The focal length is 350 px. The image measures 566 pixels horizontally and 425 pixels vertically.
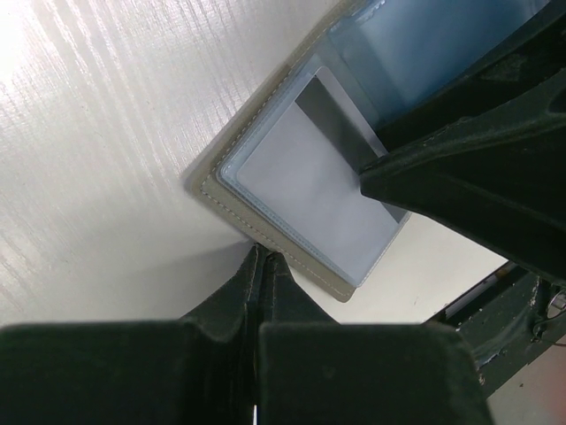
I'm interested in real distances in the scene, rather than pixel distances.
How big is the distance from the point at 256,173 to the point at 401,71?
6.9cm

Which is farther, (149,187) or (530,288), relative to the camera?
(530,288)

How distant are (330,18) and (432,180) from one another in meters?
0.071

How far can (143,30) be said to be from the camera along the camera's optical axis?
0.341 ft

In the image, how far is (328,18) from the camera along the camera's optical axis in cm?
12.7

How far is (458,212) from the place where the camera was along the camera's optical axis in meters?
0.123

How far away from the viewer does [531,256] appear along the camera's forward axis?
0.111 m

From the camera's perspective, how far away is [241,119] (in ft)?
0.417

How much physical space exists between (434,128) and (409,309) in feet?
0.412

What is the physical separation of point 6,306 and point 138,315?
4.2cm

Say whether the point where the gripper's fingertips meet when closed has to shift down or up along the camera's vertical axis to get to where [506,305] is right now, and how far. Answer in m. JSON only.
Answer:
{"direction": "down", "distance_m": 0.053}

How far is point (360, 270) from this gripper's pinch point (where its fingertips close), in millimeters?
49

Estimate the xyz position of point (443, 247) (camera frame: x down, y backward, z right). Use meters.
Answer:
(0.019, -0.210, 0.096)

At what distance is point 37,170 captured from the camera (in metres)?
0.105

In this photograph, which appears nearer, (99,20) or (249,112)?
(99,20)

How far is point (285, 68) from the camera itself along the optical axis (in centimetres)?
12.6

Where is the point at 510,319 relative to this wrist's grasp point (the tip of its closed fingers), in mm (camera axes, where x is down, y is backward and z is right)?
(68, -142, 198)

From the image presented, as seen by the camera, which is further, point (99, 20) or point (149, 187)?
point (149, 187)

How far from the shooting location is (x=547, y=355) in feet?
1.164

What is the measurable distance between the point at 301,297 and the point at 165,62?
8.4 centimetres

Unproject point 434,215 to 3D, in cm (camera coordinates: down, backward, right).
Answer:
(0.0, -12.9, 5.6)

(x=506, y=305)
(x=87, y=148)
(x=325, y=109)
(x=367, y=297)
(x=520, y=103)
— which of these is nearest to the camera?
(x=520, y=103)

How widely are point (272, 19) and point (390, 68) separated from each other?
48 millimetres

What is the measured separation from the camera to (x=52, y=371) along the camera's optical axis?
0.102 feet

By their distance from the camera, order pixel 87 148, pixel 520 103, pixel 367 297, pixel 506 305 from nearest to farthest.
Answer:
pixel 520 103
pixel 87 148
pixel 367 297
pixel 506 305

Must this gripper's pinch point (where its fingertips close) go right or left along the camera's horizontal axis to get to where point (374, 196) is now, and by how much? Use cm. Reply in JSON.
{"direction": "right", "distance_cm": 4.2}

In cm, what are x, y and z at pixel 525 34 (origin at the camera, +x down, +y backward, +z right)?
(-5.5, -10.2, 7.2)
